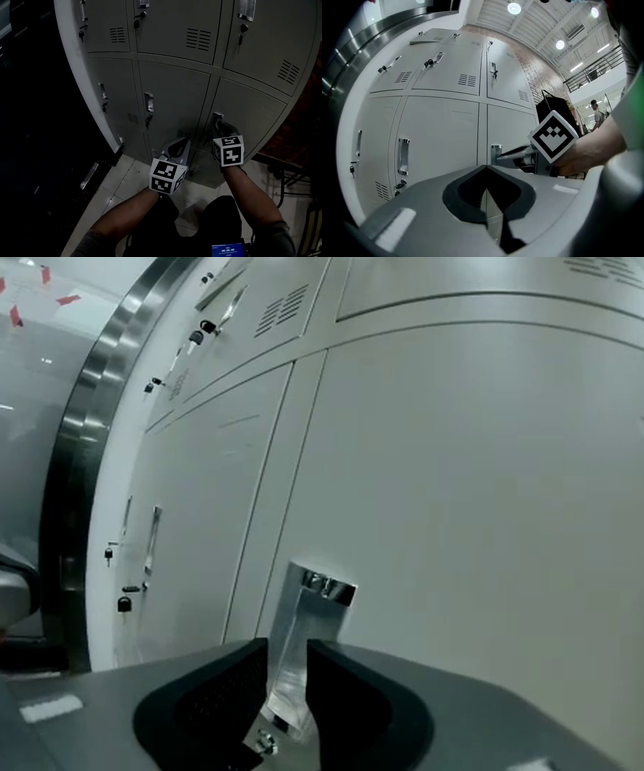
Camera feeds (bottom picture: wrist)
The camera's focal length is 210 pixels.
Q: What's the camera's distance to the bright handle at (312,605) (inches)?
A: 4.3 inches
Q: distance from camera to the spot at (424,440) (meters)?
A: 0.097 meters
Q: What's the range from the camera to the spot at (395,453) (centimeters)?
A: 10.3 centimeters
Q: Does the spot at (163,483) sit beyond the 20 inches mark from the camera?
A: No
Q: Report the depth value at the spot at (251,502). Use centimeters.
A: 15.3 centimeters
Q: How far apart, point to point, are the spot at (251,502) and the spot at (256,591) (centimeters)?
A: 6.5 centimeters
